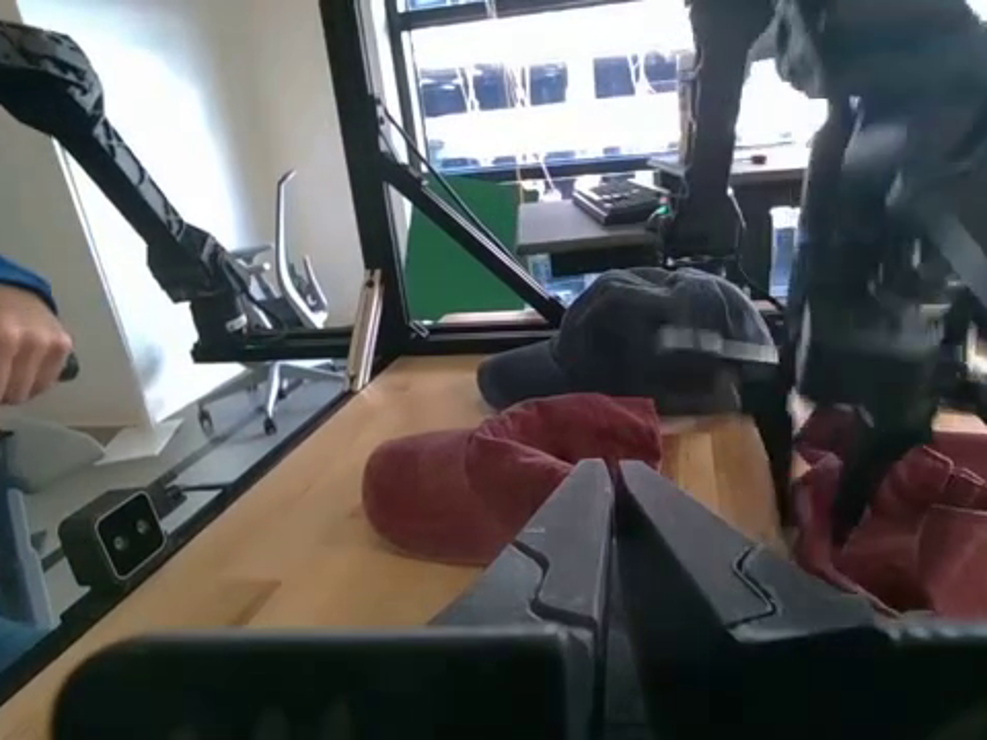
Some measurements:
Query: Give the along-axis distance from the fingertip plane to the hat at 459,484. Answer in millimetres.
Result: 255 mm
Query: to reach the hat at 459,484 do the jaws go right? Return a boolean.
Result: false
